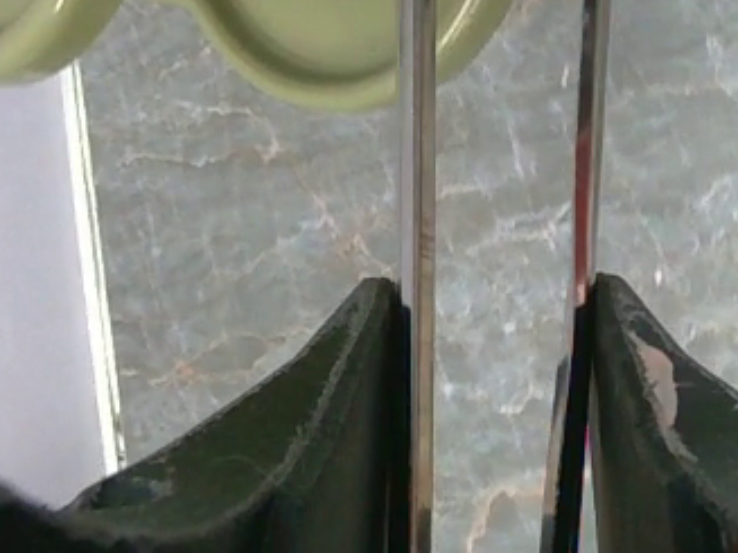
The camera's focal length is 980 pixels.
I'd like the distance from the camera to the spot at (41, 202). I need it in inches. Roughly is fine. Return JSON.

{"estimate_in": 22}

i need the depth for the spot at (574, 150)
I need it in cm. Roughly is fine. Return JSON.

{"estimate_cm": 32}

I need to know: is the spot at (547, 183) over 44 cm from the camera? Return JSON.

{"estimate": false}

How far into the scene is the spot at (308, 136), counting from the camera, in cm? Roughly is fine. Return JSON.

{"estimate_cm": 39}

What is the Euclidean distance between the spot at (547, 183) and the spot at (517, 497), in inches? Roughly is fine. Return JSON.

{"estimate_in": 5}

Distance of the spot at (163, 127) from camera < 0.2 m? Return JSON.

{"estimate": false}

